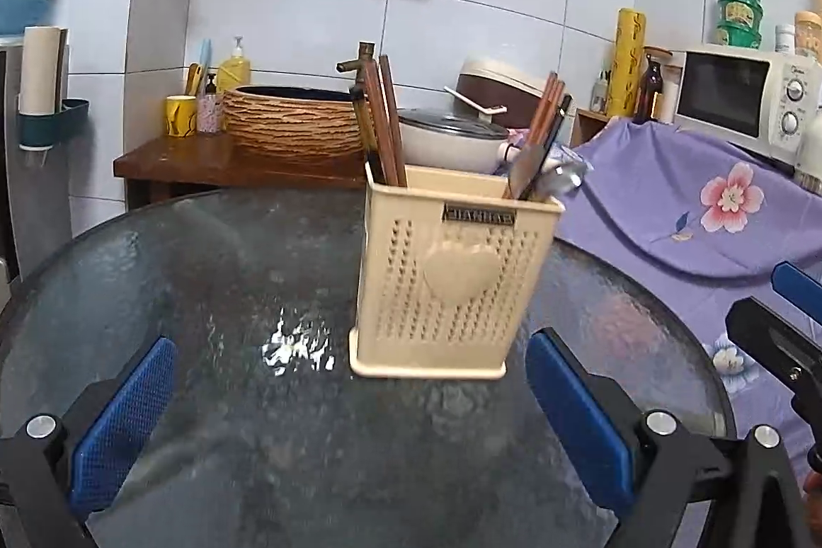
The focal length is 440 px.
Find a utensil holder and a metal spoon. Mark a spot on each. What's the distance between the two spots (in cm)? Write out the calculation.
Utensil holder: at (454, 255), depth ≈ 29.2 cm
Metal spoon: at (564, 178), depth ≈ 30.9 cm
Gap in the image plane ≈ 11.0 cm
Depth gap = 30.9 - 29.2 = 1.7 cm
Total distance = √(gap in the image plane² + depth gap²) = √(11.0² + 1.7²) = 11.1 cm
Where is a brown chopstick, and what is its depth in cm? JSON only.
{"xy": [395, 127], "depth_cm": 32.8}
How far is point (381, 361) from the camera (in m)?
0.329
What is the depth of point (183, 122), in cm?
109.1
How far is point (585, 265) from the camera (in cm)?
59.1
